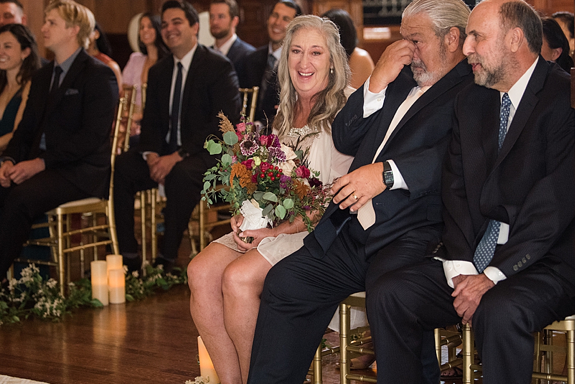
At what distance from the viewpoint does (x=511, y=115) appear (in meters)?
3.36

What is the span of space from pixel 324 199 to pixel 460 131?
2.02 feet

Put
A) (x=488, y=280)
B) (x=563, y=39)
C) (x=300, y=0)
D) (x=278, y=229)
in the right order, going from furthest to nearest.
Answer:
(x=300, y=0) > (x=563, y=39) > (x=278, y=229) > (x=488, y=280)

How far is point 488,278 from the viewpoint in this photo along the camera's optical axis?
323 centimetres

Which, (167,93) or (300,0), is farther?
(300,0)

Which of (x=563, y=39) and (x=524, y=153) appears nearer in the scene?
(x=524, y=153)

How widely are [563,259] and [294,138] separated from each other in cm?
128

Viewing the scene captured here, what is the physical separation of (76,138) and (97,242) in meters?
0.74

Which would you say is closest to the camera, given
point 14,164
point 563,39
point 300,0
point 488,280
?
point 488,280

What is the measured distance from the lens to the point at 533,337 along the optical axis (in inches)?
122

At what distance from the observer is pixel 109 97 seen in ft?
20.0

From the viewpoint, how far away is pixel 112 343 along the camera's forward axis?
16.6ft

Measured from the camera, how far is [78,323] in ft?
18.0

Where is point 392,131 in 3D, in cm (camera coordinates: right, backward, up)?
(39, -372, 22)

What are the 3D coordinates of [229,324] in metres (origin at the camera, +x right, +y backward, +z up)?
(-0.22, -3.71, -0.49)

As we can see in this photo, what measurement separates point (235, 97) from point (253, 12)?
4.50 metres

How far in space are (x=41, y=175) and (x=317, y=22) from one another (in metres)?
2.49

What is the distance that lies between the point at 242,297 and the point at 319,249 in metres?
0.33

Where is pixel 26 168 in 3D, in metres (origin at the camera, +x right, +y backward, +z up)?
(-1.54, -5.97, 0.14)

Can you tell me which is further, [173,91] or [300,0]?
[300,0]

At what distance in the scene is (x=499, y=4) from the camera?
334 centimetres

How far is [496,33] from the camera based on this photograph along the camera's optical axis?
334 centimetres

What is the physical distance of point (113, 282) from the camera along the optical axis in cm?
588
